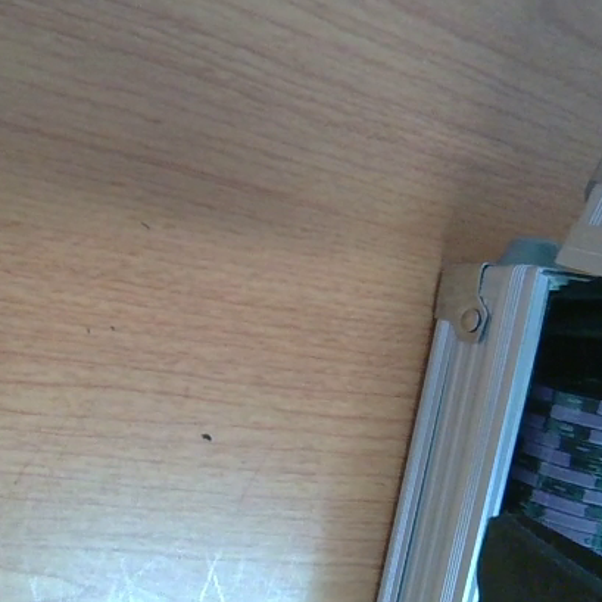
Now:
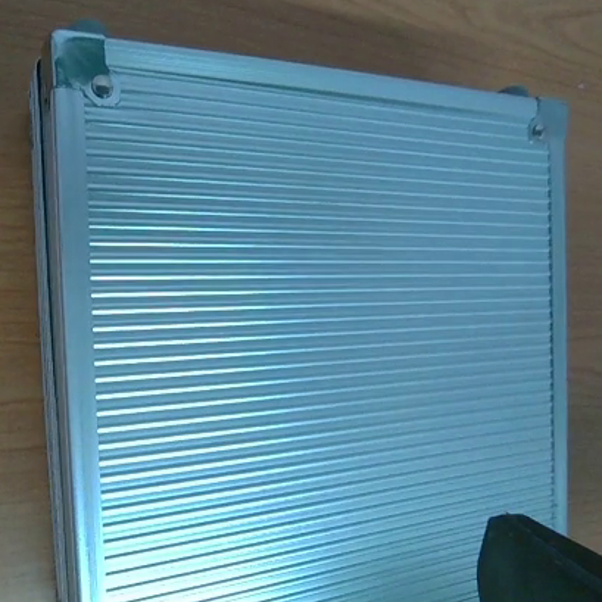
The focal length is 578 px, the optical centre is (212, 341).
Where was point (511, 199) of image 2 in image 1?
out of view
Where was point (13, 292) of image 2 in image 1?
[368, 502]
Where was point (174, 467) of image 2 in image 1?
out of view
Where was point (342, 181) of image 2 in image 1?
out of view
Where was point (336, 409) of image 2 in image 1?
out of view
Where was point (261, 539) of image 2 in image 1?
out of view
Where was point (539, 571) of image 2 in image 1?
on the gripper
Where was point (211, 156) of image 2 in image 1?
out of view
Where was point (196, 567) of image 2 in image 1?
out of view
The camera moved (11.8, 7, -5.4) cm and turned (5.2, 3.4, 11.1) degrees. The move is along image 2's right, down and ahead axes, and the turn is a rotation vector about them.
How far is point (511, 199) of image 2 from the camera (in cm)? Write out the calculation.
In image 1: out of view, so can't triangulate
Depth: about 22.3 cm
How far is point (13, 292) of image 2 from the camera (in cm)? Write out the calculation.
In image 1: (368, 502)
Lens distortion: small
With the camera's turn undone = (368, 502) rotated by (-5.2, -3.4, -11.1) degrees = (369, 526)
Shift in x = 369 - 13 = 356 px
Pixels from centre = 369 - 212 = 157 px
Depth = (focal length * move right - pixels from centre * move ahead) / shift = (578 * 11.8 - 157 * (-5.4)) / 356 = (6820.4 - (-847.8)) / 356 = 7668.2 / 356 = 21.5 cm
